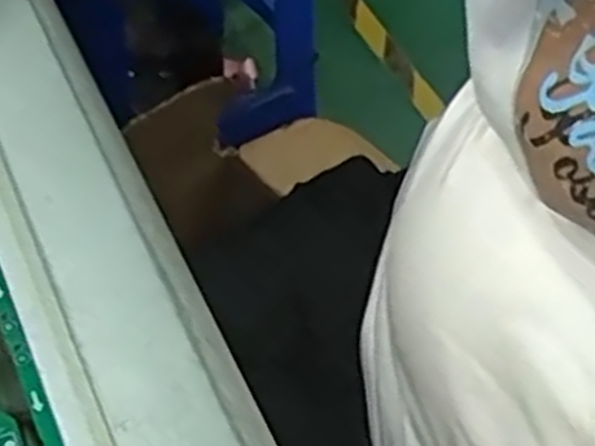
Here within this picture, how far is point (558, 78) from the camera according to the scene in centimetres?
25.4

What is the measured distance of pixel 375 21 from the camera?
1500mm

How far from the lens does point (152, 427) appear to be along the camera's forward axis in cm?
22.4

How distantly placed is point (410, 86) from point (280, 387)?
3.518ft

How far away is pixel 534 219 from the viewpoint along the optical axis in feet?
0.95

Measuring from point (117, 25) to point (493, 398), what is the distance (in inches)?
38.12

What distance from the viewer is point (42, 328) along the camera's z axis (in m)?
0.25

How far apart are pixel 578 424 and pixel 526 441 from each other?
0.02 m

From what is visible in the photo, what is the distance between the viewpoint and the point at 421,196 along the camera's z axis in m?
0.34

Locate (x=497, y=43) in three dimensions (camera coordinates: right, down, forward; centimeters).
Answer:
(5.9, -5.3, 27.9)

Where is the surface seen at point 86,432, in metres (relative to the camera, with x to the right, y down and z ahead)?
(-0.053, 0.053, 0.227)

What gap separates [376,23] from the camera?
149.4 cm

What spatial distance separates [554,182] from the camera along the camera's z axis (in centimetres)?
25.4

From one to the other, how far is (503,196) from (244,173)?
0.78m

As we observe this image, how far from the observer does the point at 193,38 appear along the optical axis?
137.6 cm

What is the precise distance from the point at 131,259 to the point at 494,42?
0.12m

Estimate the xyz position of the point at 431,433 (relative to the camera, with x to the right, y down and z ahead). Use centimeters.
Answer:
(4.8, 7.5, 32.6)
